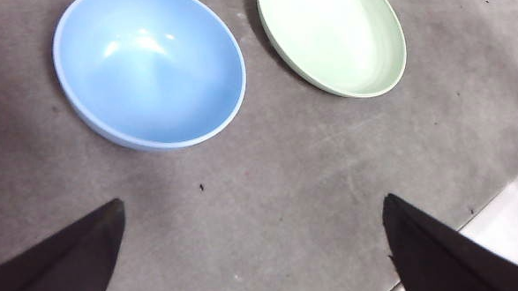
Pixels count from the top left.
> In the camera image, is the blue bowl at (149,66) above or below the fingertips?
above
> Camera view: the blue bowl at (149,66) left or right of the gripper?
left
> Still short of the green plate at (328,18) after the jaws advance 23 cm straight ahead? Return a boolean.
true
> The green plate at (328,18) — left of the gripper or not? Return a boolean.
false
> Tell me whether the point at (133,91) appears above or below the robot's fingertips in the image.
above
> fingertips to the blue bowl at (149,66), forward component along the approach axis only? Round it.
about 22 cm
